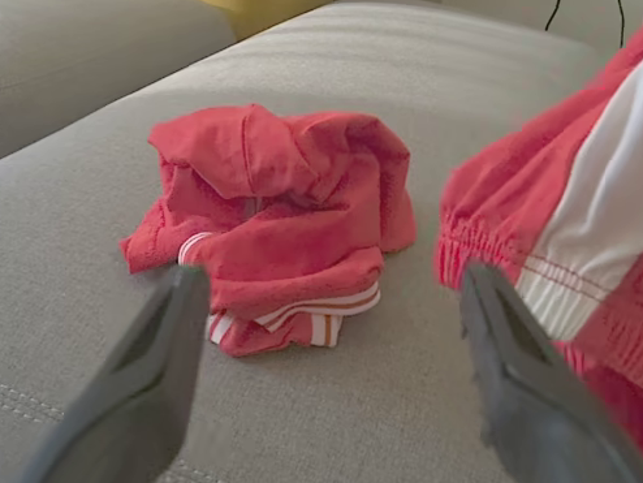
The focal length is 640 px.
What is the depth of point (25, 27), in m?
0.753
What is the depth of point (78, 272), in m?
0.397
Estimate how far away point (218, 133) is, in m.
0.365
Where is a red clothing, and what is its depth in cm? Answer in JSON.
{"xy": [283, 210], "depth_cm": 37.0}
